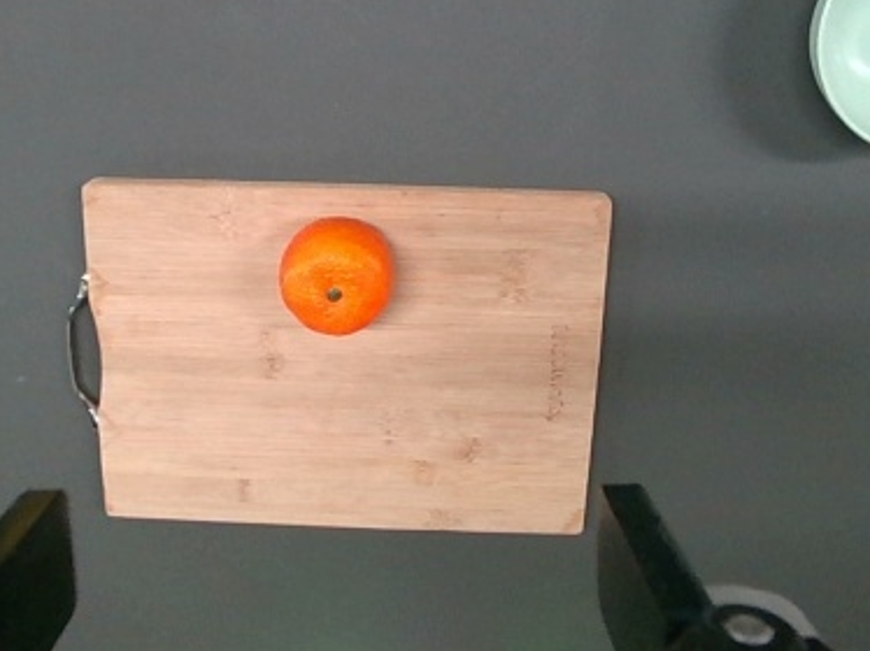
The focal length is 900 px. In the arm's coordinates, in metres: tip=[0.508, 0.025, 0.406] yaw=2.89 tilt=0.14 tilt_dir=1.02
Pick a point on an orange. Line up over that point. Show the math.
Orange: at (338, 259)
Spot straight below the gripper: (407, 156)
Gap right in the picture ≈ -0.038 m
Gap up in the picture ≈ -0.047 m
Picture right, in the arm's axes = (cos(yaw), sin(yaw)) = (cos(2.89), sin(2.89)) = (-0.969, 0.249)
Picture up, in the arm's axes = (-sin(yaw), cos(yaw)) = (-0.249, -0.969)
Move = gap right × picture right + gap up × picture up = -0.038 × (-0.969, 0.249) + (-0.047) × (-0.249, -0.969) = (0.049, 0.036) m
Target = tip + move = (0.508, 0.025) + (0.049, 0.036) = (0.557, 0.061) m
Distance to move = √(0.049² + 0.036²) = 0.061 m
Lined up before the move (within 0.02 m)? 0.061 ≥ 0.02, so no
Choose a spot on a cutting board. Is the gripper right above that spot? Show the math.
Cutting board: at (443, 417)
Spot straight below the gripper: (407, 156)
Gap right in the picture ≈ 0.022 m
Gap up in the picture ≈ -0.172 m
Picture right, in the arm's axes = (cos(yaw), sin(yaw)) = (cos(2.89), sin(2.89)) = (-0.969, 0.249)
Picture up, in the arm's axes = (-sin(yaw), cos(yaw)) = (-0.249, -0.969)
Move = gap right × picture right + gap up × picture up = 0.022 × (-0.969, 0.249) + (-0.172) × (-0.249, -0.969) = (0.022, 0.172) m
Target = tip + move = (0.508, 0.025) + (0.022, 0.172) = (0.530, 0.197) m
Distance to move = √(0.022² + 0.172²) = 0.173 m
Lined up (within 0.02 m)? 0.173 ≥ 0.02, so no
